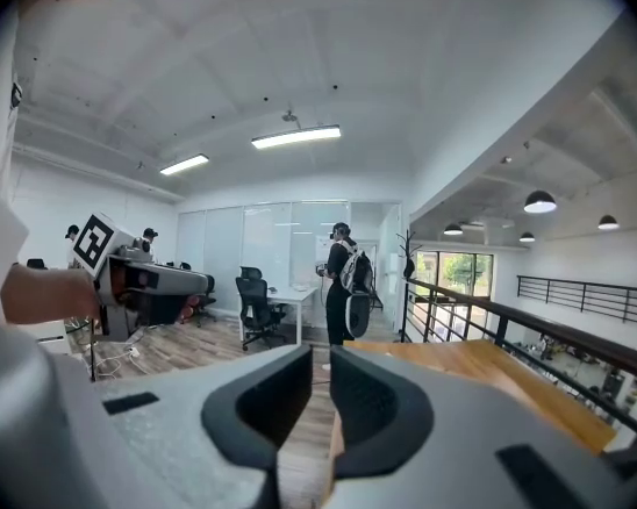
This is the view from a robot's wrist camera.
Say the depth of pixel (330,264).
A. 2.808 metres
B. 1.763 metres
B.
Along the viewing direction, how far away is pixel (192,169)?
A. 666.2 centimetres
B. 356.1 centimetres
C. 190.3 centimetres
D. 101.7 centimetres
B.
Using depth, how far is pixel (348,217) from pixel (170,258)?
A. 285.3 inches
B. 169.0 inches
B.
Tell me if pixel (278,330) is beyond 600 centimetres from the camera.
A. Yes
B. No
B.
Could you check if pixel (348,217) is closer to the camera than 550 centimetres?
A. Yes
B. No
A.
